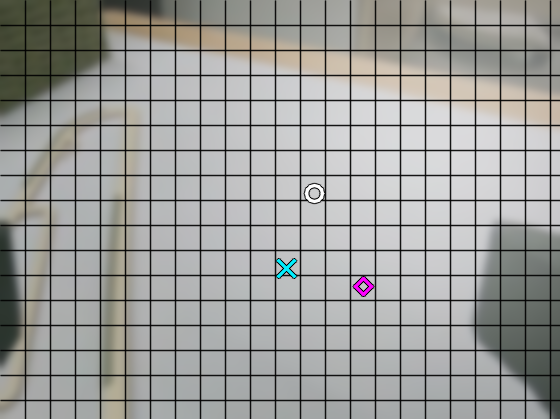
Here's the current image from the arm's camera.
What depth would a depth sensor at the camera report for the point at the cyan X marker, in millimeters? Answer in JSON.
{"answer_mm": 294}
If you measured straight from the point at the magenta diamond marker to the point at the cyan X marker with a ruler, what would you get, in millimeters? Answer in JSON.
{"answer_mm": 44}
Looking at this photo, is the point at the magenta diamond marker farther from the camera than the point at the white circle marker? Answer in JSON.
{"answer": false}
